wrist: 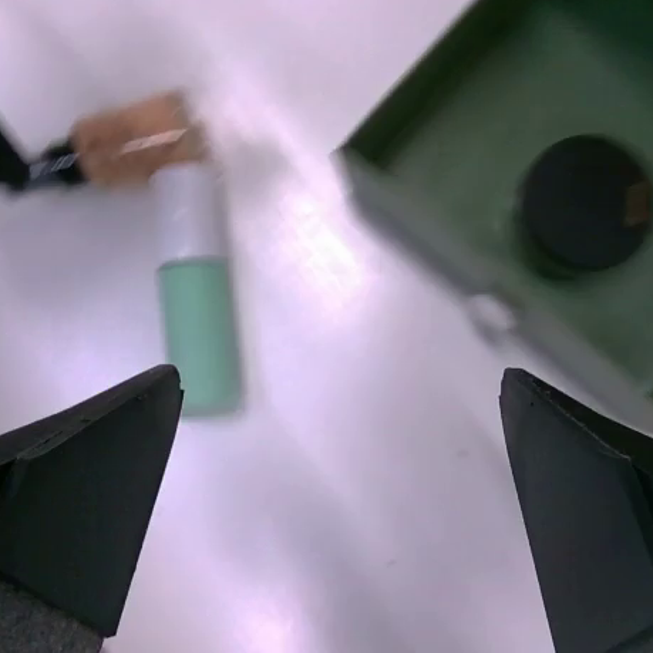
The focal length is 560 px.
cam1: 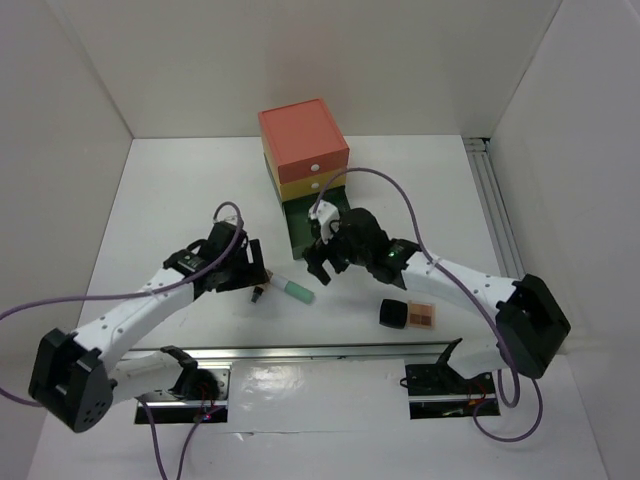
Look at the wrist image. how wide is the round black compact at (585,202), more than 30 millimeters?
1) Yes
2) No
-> 1)
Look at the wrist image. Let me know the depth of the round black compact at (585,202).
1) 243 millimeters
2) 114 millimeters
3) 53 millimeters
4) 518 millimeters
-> 1)
